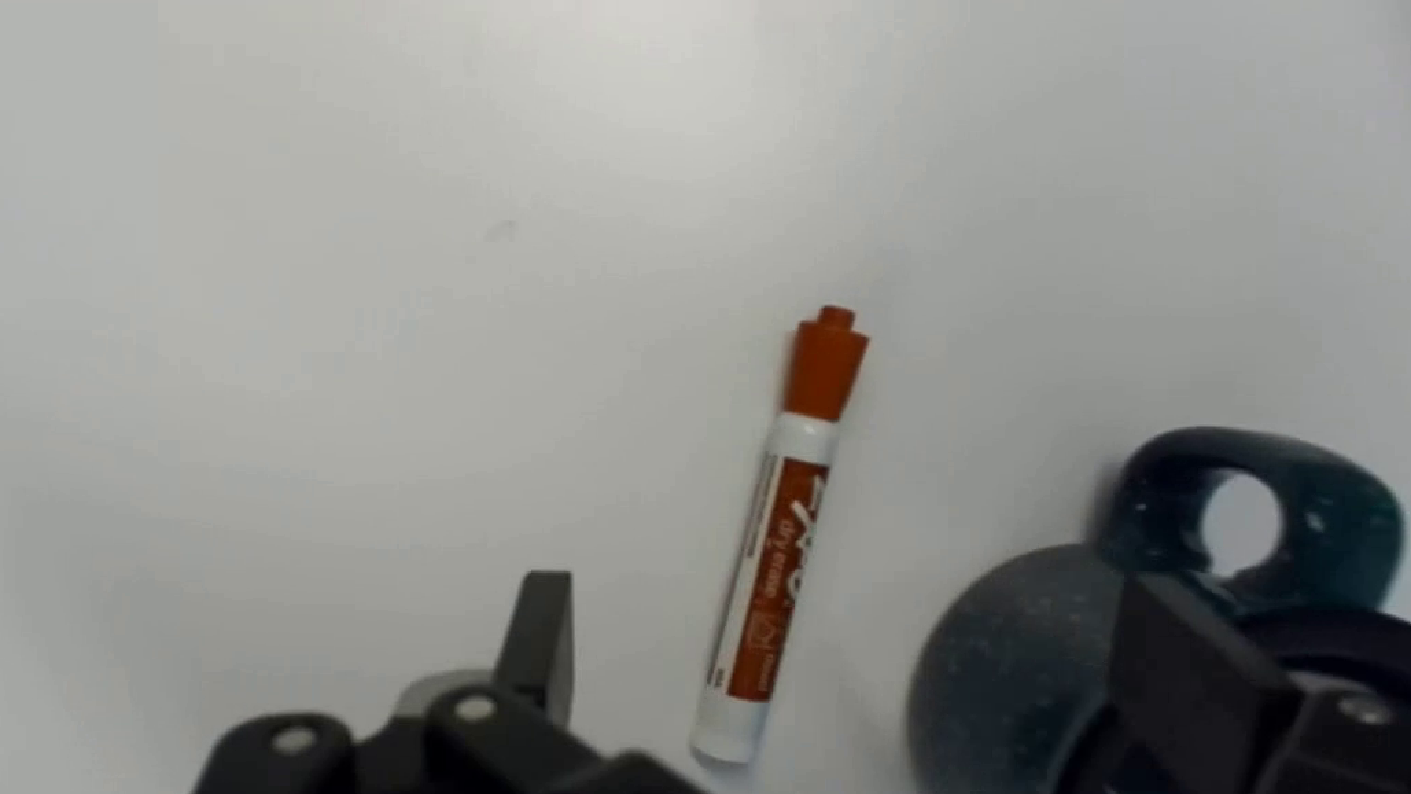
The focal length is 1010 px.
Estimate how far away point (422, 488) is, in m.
0.263
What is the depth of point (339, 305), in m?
0.254
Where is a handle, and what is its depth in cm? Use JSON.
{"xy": [1338, 547], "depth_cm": 19.9}
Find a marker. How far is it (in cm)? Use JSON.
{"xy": [826, 341], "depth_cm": 25.6}
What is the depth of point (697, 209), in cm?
25.9
